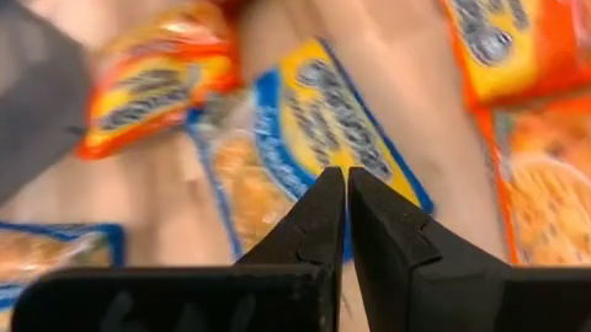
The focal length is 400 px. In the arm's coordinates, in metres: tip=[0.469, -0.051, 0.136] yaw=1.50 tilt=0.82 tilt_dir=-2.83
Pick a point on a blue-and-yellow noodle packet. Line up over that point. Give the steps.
Blue-and-yellow noodle packet: at (330, 129)
Where the gripper would land: (419, 235)
Gap right in the image ~ -0.041 m
Gap up in the image ~ 0.060 m
Image right, in the arm's axes = (cos(yaw), sin(yaw)) = (cos(1.50), sin(1.50)) = (0.071, 0.997)
Image up, in the arm's axes = (-sin(yaw), cos(yaw)) = (-0.997, 0.071)
Move = gap right * image right + gap up * image up = -0.041 * (0.071, 0.997) + 0.060 * (-0.997, 0.071) = (-0.063, -0.037) m
Target = tip + move = (0.469, -0.051) + (-0.063, -0.037) = (0.406, -0.088) m
Length of the move = sqrt((-0.063)**2 + (-0.037)**2) = 0.073 m
Already lined up (within 0.02 m)? 0.073 >= 0.02, so no
